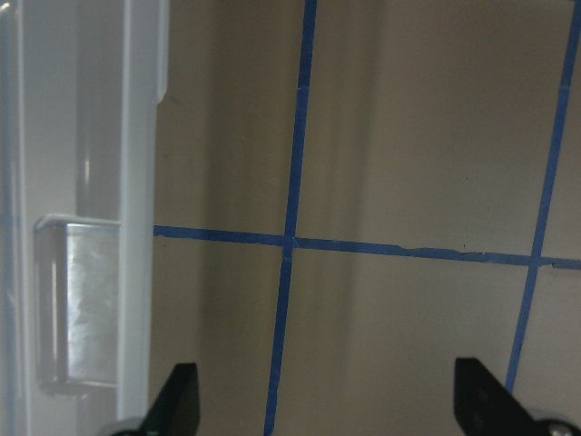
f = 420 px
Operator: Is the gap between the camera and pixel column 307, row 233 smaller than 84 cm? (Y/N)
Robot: Y
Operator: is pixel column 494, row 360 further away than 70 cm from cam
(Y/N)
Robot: N
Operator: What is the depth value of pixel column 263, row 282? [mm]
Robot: Approximately 390 mm.
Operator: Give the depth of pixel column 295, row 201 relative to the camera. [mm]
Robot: Around 378 mm.
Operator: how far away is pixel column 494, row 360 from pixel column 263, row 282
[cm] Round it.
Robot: It's about 25 cm.
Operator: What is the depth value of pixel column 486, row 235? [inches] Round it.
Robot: The camera is 16 in from pixel column 486, row 235.
